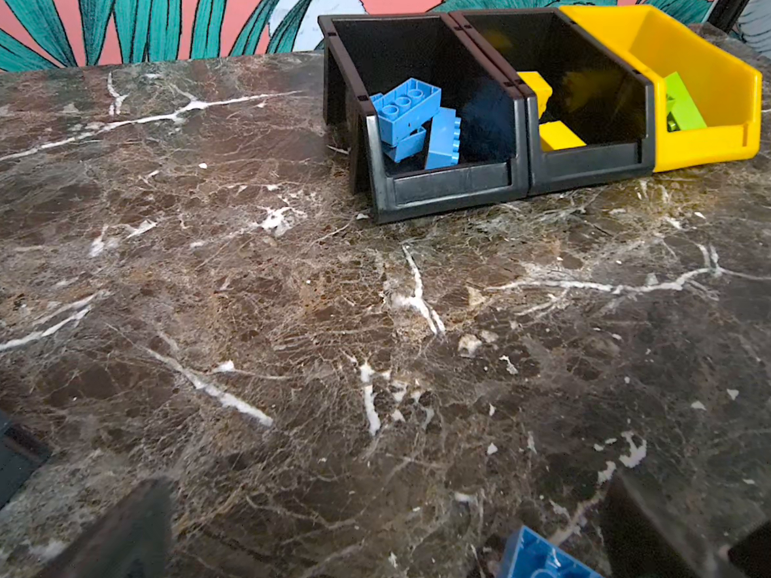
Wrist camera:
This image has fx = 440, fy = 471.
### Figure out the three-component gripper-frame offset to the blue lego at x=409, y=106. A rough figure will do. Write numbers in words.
three centimetres to the right, two centimetres up, thirty centimetres forward

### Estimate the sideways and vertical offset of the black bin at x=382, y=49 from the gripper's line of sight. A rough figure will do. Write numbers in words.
one centimetre to the right, six centimetres up

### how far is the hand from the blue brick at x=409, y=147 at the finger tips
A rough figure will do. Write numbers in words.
thirty centimetres

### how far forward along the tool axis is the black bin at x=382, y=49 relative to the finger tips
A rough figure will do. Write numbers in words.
thirty-seven centimetres

